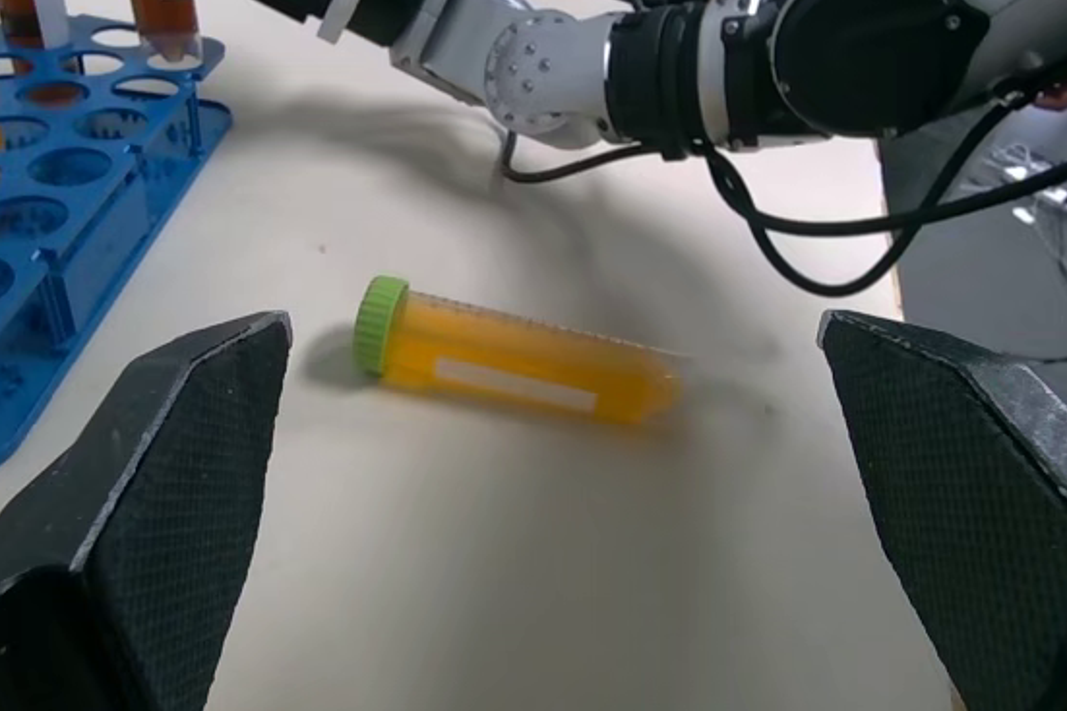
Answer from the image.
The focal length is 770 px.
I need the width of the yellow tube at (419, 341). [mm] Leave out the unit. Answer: 29
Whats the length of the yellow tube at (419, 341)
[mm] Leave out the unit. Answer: 109
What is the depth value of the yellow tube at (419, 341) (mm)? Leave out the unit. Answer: 258
